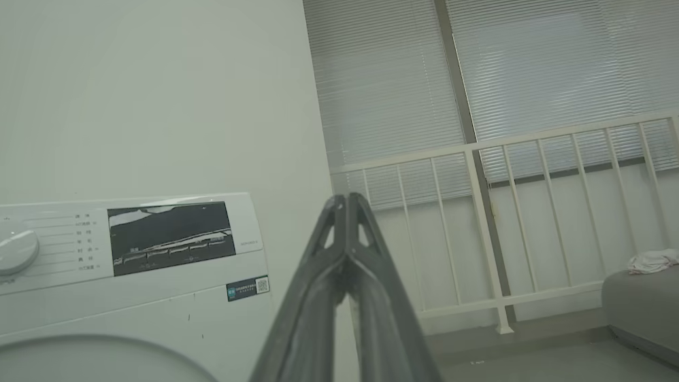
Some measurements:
camera range to the spot at pixel <40, 261>: 366mm.
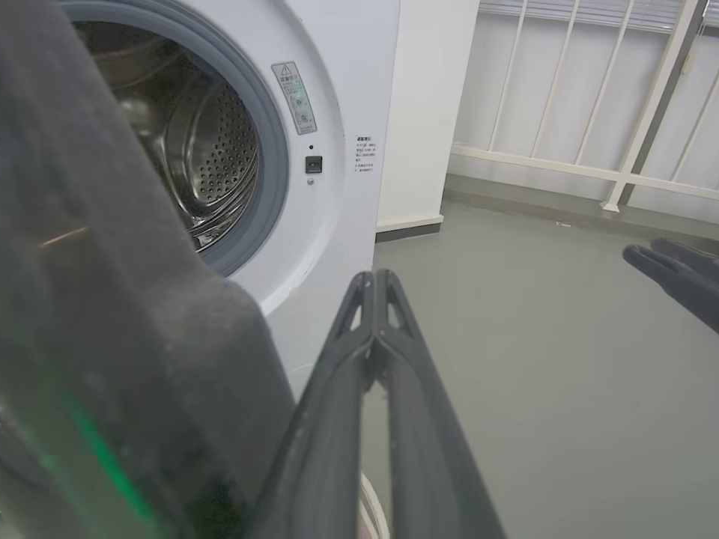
camera range to the white railing @ <654, 98>: 1191mm.
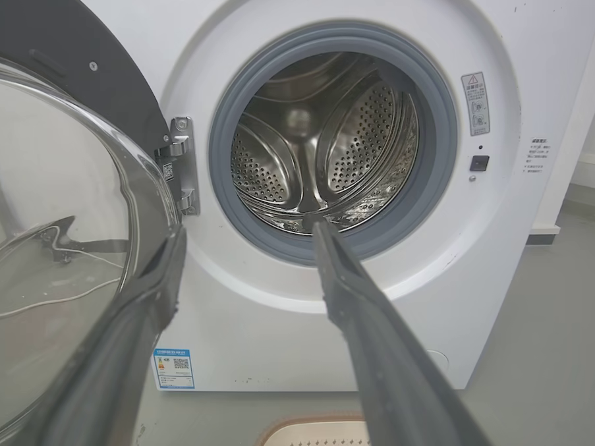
camera range to the spot at pixel <167, 107>: 403mm.
